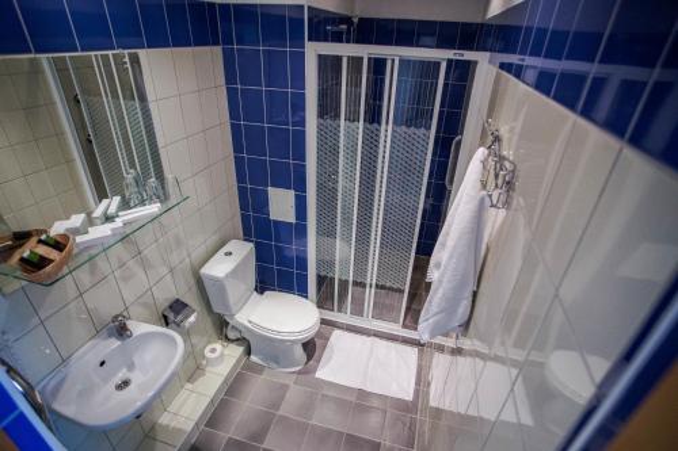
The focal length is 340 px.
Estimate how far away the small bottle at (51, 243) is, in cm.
111.5
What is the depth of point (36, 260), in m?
1.043
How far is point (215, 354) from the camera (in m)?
2.295
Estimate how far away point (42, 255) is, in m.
1.073
